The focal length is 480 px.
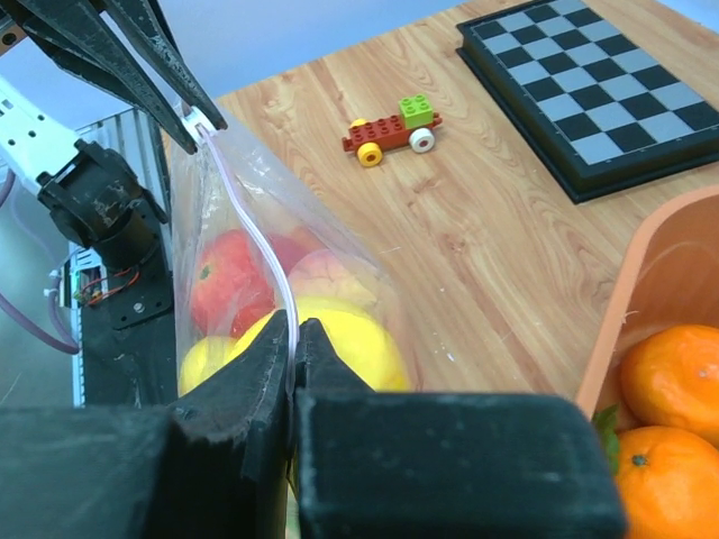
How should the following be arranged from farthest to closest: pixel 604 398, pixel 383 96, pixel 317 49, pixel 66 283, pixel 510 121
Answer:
pixel 317 49 → pixel 383 96 → pixel 510 121 → pixel 66 283 → pixel 604 398

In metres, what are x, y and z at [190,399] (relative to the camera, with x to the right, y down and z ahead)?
(-0.029, 0.022, 0.081)

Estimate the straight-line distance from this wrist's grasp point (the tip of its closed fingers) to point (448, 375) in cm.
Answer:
30.2

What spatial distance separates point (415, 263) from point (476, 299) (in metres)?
0.07

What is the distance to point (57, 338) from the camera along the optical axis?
1.628 feet

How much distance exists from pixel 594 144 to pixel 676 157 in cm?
7.9

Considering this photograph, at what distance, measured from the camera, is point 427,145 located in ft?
1.89

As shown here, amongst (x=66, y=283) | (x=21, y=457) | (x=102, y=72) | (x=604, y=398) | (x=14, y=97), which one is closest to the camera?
(x=21, y=457)

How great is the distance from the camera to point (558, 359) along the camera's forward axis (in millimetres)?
421

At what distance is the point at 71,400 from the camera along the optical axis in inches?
17.84

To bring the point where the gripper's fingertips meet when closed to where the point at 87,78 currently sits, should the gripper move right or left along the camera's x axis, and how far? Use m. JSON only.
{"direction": "left", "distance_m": 0.098}

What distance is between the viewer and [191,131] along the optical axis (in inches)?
7.25

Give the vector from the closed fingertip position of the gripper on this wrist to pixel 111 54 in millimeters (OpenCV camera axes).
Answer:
(-68, -93, 13)

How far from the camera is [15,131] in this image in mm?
397

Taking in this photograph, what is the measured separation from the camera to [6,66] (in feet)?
2.04

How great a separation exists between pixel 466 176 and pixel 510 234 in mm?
92

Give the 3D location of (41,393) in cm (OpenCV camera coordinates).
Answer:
(-32.5, 12.7, 46.2)

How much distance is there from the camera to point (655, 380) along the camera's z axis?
32.9 centimetres

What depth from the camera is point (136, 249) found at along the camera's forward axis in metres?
0.51

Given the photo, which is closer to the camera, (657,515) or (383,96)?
(657,515)

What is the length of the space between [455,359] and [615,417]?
0.14 metres

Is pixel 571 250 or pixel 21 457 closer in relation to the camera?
pixel 21 457

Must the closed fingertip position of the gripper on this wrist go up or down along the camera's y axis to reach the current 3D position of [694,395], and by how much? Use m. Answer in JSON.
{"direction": "down", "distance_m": 0.062}

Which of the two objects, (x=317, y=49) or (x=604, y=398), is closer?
(x=604, y=398)

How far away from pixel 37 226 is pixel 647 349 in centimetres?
68.7

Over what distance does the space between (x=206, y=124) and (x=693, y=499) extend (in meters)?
0.31

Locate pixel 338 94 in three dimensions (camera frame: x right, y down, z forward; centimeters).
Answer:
(-3.0, -24.5, 67.3)
